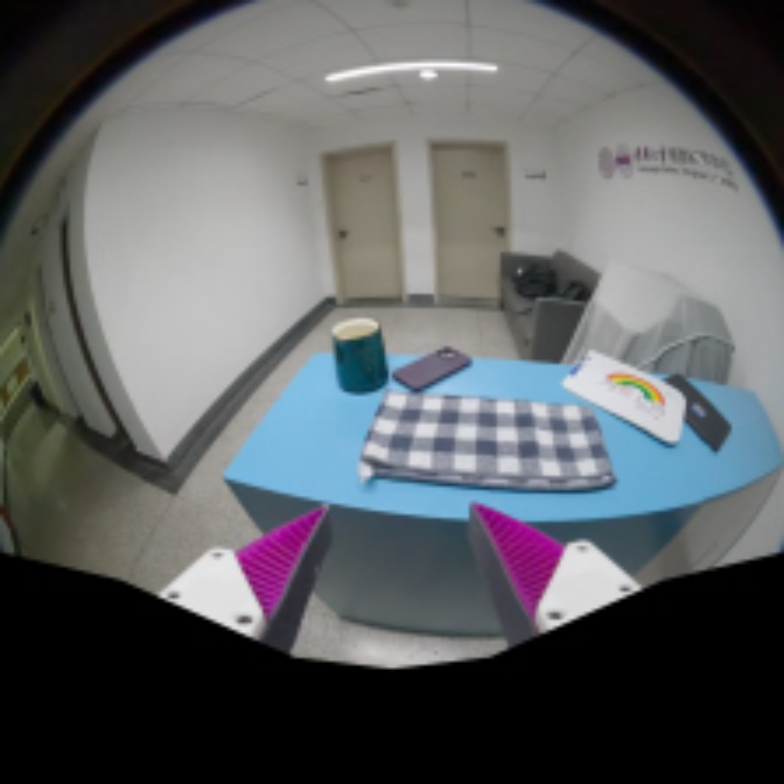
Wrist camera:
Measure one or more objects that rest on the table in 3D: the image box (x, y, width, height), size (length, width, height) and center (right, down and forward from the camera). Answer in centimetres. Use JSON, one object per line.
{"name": "checkered cloth", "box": [360, 392, 256, 98], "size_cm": [37.0, 18.0, 2.2], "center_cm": [15.2, 7.2, 44.0]}

